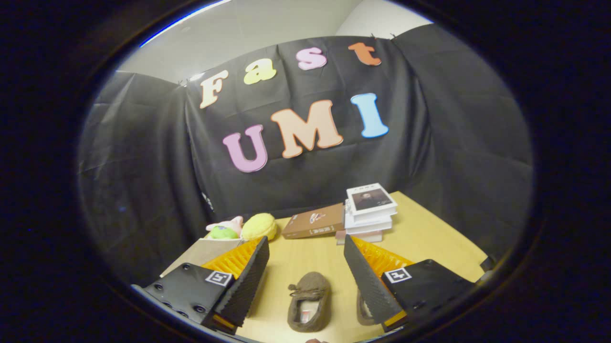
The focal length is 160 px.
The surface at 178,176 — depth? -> It's roughly 33.0 inches from the lens.
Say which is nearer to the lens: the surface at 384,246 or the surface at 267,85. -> The surface at 384,246 is in front.
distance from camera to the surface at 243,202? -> Depth: 42.9 inches.
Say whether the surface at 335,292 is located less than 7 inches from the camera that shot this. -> nope
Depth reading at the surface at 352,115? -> It's roughly 34.5 inches from the lens.
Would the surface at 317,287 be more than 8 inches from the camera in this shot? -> yep
